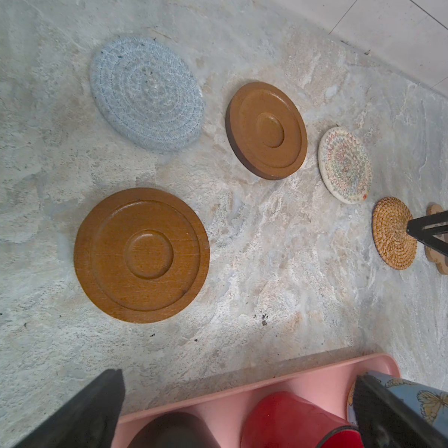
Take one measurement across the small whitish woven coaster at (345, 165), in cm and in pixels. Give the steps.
True size ≈ 10.4 cm
Edge pixels: (328, 130), (359, 202)
Size in pixels = sqrt((359 - 328)^2 + (202 - 130)^2) = 78 px
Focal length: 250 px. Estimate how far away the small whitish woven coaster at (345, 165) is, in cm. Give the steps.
Depth = focal length * true size / size in pixels = 250 * 10.4 / 78 = 33.3 cm
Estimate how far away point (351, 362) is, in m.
0.30
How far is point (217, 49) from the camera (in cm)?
29.4
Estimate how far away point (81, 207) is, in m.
0.21
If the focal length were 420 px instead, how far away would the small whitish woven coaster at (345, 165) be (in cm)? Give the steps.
Depth = focal length * true size / size in pixels = 420 * 10.4 / 78 = 56.0 cm
